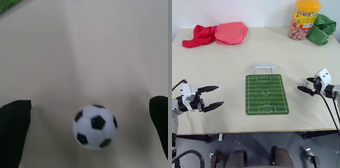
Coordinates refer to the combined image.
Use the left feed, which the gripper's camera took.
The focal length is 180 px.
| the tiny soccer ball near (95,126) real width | 0.9 inches |
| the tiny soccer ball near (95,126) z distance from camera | 3.5 inches |
